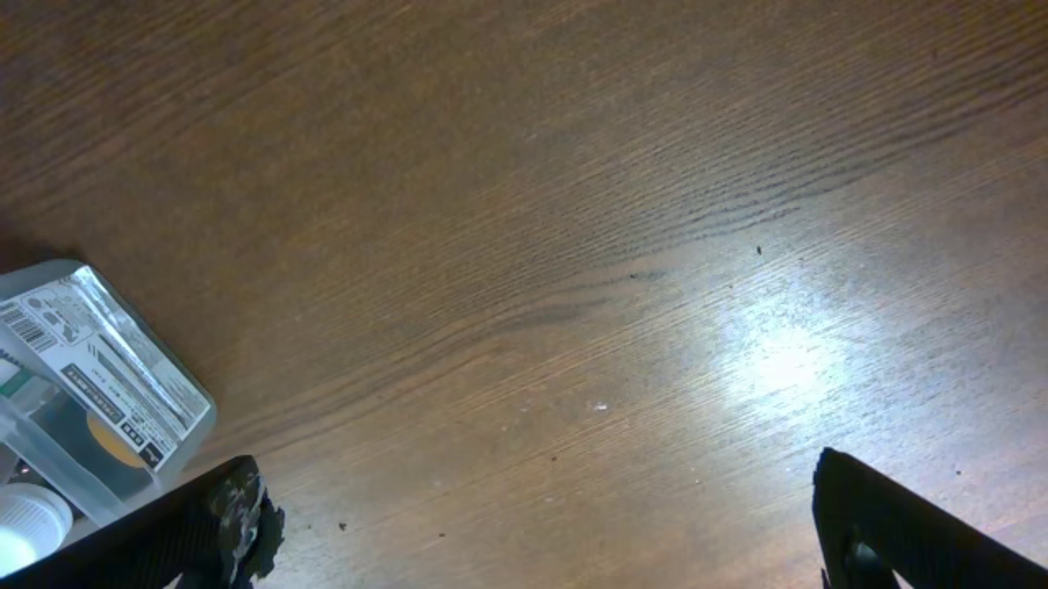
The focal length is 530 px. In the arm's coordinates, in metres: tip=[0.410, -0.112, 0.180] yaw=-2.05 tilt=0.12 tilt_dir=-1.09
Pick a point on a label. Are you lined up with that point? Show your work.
Label: pixel (67, 318)
Spot straight below the gripper: (496, 241)
Offset right in the image ≈ -0.187 m
Offset up in the image ≈ -0.023 m
Image right, in the arm's axes = (cos(yaw), sin(yaw)) = (cos(-2.05), sin(-2.05)) = (-0.461, -0.887)
Image up, in the arm's axes = (-sin(yaw), cos(yaw)) = (0.887, -0.461)
Move = offset right × image right + offset up × image up = -0.187 × (-0.461, -0.887) + (-0.023) × (0.887, -0.461) = (0.066, 0.176) m
Goal = tip + move = (0.410, -0.112) + (0.066, 0.176) = (0.476, 0.064) m
Distance to move = √(0.066² + 0.176²) = 0.188 m
Lined up (within 0.02 m)? 0.188 ≥ 0.02, so no
